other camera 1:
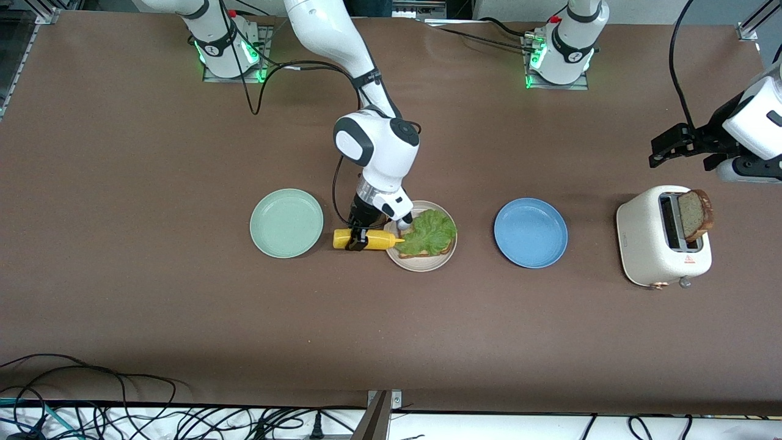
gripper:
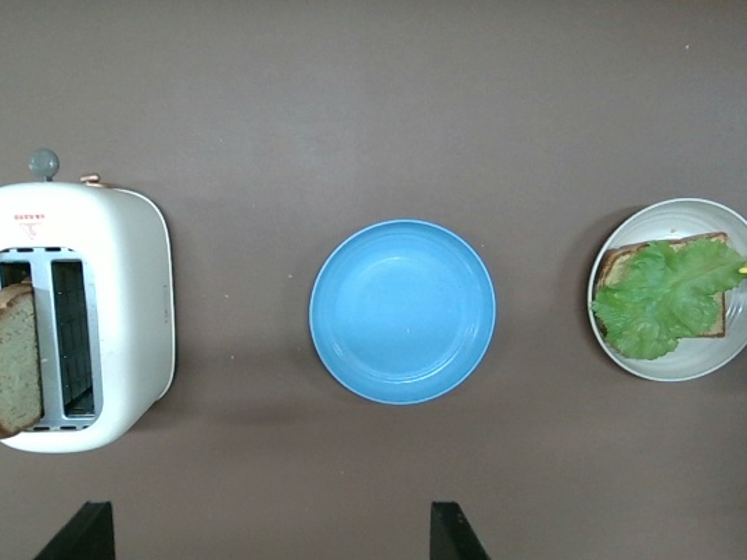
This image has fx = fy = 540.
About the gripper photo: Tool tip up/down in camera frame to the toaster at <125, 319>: up
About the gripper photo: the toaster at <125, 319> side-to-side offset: left 138 mm
